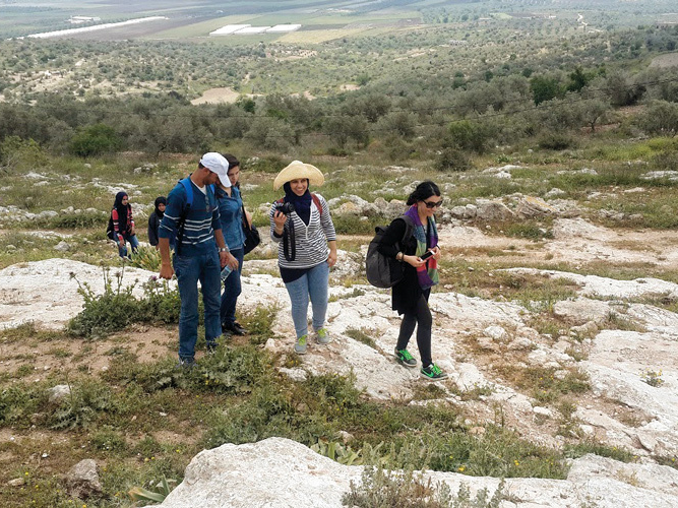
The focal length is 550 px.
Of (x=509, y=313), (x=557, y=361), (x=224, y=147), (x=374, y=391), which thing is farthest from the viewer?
(x=224, y=147)

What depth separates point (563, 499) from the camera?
9.87 ft

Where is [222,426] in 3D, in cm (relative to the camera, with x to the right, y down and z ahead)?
(-83, 122, 389)

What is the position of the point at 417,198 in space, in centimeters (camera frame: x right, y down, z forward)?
(68, -48, 475)

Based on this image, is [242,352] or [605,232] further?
[605,232]

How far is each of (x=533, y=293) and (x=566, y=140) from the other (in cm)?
1799

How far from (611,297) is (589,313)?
888mm

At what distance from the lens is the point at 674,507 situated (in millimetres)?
2945

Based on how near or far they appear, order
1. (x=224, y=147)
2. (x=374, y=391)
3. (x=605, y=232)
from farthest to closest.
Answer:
(x=224, y=147), (x=605, y=232), (x=374, y=391)

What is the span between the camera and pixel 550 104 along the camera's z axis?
3000 cm

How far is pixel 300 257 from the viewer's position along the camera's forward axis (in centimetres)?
499

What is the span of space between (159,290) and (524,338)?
14.2 feet

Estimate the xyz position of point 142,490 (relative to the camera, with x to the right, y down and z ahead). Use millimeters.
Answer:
(-1161, 1399, 3264)

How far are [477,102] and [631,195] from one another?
22.0 m

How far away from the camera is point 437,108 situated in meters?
35.2

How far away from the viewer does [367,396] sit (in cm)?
487

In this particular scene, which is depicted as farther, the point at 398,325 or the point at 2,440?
the point at 398,325

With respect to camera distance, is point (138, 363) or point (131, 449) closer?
point (131, 449)

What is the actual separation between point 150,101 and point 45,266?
1506 inches

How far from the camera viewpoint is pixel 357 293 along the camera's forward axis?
7752 millimetres

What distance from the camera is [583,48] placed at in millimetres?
63254

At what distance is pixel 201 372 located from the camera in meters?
4.82

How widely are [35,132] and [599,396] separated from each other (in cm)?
3229
